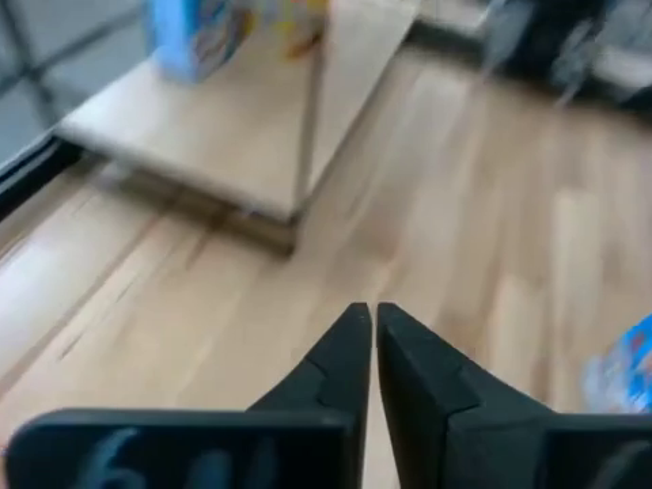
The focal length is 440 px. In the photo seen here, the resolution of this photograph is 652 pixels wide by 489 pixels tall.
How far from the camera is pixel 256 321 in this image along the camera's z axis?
0.295 m

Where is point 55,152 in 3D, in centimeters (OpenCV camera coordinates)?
(-21.0, -7.1, 34.5)

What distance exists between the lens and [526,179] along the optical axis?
0.439 meters

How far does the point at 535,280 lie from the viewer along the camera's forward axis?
353 mm

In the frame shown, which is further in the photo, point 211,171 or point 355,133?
point 355,133

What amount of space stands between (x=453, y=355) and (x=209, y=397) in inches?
8.48

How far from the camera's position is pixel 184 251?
0.324 m

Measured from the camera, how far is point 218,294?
30.5cm

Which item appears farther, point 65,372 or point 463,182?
point 463,182

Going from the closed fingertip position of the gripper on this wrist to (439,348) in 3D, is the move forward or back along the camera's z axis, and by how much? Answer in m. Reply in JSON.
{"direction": "back", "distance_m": 0.030}

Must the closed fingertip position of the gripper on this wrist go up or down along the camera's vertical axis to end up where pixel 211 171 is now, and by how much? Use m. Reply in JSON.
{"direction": "up", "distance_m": 0.072}

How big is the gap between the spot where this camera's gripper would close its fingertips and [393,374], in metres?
0.025

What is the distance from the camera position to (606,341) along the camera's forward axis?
323mm

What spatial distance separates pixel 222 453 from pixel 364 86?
42.7cm

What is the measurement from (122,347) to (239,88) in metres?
0.239

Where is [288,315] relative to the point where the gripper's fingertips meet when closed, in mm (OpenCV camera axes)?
(-38, 29, 192)

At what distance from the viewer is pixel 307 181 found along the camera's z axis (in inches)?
12.83

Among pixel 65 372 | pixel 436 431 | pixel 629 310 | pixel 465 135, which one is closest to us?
pixel 436 431

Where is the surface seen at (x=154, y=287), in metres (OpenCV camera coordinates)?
(-0.117, 0.029, 0.302)

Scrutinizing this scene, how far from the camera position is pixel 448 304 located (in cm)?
32.6

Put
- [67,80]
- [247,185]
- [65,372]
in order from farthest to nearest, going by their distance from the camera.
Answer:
[67,80] → [247,185] → [65,372]

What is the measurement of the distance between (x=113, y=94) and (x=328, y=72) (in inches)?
7.66

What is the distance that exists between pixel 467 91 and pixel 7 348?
1.698 feet

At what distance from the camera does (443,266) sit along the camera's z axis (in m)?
0.349

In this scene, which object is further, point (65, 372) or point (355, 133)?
point (355, 133)

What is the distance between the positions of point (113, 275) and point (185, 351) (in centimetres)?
7.9

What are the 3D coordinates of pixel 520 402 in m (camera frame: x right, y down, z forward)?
(0.027, 0.022, 0.060)
